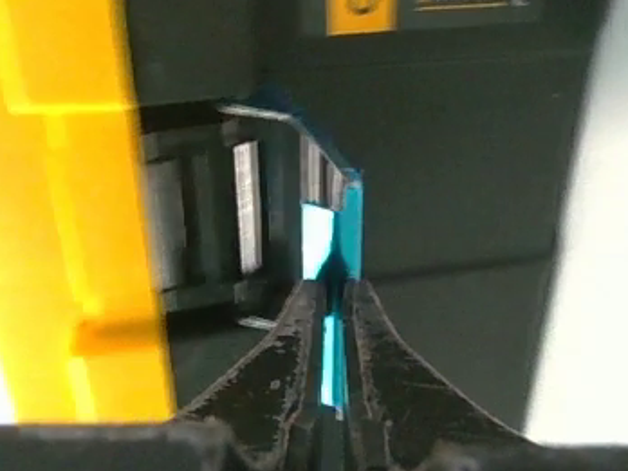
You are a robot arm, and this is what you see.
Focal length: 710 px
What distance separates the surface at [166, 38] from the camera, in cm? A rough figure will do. 15 cm
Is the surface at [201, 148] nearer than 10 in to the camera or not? yes
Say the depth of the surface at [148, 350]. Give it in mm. 200 mm
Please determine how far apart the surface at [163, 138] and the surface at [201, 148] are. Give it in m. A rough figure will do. 0.01 m
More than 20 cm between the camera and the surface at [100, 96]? no
